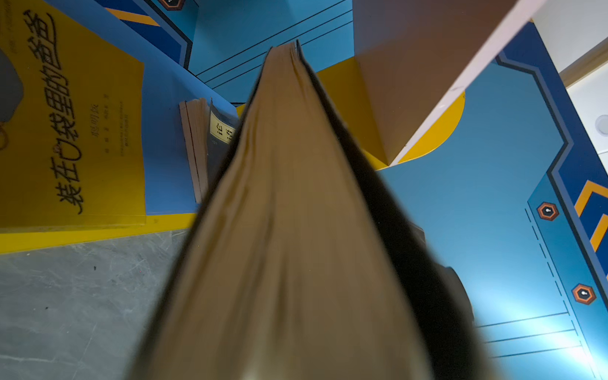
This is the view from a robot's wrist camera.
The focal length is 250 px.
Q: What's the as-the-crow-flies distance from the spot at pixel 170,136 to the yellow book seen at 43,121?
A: Approx. 141 mm.
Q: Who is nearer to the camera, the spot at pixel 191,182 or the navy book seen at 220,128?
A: The spot at pixel 191,182.
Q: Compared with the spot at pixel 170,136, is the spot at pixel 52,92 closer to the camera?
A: Yes.
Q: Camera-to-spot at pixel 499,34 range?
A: Approx. 96 mm.
